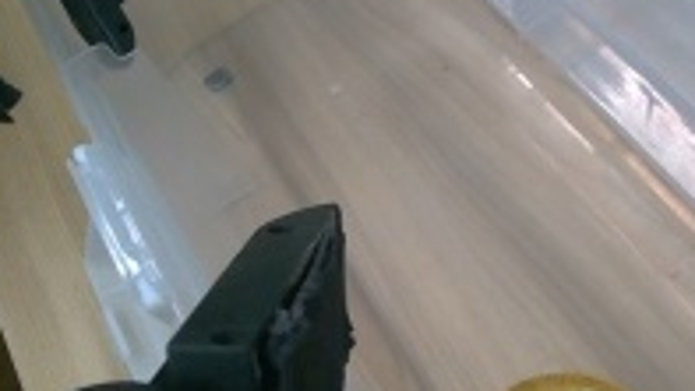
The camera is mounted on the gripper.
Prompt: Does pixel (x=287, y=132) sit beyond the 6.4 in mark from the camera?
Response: yes

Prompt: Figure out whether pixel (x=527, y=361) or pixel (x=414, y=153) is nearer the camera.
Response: pixel (x=527, y=361)

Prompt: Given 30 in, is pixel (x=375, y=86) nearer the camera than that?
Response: yes

